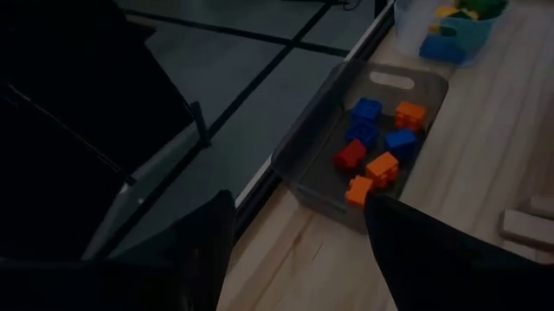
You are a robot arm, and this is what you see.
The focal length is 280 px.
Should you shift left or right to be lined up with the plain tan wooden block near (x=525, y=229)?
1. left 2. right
2
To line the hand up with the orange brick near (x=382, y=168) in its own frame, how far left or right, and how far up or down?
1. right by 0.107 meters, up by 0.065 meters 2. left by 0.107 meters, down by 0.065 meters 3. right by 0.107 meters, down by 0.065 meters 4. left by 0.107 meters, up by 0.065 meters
3
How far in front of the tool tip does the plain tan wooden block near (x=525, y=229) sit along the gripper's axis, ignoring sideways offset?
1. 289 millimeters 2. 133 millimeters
2
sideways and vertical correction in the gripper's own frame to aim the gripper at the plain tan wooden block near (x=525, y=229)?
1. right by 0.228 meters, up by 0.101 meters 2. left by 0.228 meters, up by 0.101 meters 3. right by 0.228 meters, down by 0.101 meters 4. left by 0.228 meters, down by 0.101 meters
3
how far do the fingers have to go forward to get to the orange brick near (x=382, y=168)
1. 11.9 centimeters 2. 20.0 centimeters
2
